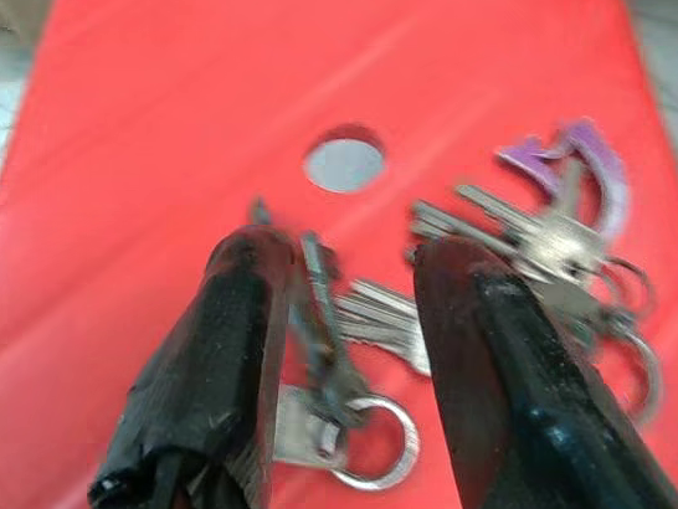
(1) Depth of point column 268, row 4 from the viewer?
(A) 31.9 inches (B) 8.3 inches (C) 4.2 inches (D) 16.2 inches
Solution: (B) 8.3 inches
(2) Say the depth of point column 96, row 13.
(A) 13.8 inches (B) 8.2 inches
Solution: (B) 8.2 inches
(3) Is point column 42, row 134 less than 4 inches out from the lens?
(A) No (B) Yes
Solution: (A) No
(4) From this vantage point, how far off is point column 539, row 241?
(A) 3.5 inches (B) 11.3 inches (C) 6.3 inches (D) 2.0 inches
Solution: (C) 6.3 inches
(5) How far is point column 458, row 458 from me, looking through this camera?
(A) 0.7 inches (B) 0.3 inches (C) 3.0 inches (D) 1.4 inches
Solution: (C) 3.0 inches
